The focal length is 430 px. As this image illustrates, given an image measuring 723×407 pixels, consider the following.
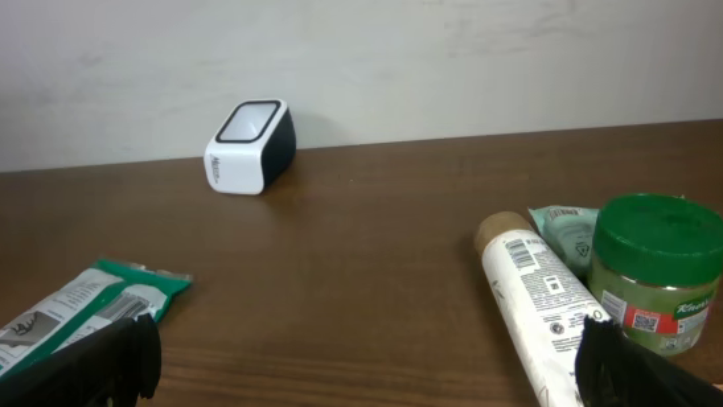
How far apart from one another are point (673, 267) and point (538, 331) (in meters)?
0.079

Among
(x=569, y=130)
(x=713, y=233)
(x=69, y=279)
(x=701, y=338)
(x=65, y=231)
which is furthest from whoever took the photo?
(x=569, y=130)

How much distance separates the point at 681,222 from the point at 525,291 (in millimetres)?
97

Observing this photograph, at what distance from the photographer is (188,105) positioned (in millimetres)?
657

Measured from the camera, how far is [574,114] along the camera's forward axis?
0.582 metres

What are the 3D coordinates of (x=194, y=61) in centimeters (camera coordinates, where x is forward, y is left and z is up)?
(61.9, 24.5, 20.9)

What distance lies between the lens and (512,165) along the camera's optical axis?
1.710 feet

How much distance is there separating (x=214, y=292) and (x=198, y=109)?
366mm

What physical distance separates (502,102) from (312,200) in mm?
295

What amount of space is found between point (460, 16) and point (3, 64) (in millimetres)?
714

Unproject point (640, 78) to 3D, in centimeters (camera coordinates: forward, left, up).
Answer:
(54.7, -35.9, 16.1)

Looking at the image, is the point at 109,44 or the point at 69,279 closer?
the point at 69,279

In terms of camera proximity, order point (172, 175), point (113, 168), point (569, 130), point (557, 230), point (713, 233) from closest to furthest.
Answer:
point (713, 233), point (557, 230), point (569, 130), point (172, 175), point (113, 168)

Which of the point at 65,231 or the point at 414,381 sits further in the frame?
the point at 65,231

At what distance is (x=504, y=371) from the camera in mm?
283

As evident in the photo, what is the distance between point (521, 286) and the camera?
27.8cm

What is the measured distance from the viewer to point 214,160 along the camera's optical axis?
548 mm

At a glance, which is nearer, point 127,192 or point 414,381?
point 414,381

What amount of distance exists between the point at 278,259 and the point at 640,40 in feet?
1.674

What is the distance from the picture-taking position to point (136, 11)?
1.949ft

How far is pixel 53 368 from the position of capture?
0.071m

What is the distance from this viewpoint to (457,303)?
34.2cm

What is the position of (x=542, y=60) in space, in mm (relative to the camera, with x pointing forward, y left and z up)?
(552, -235, 187)
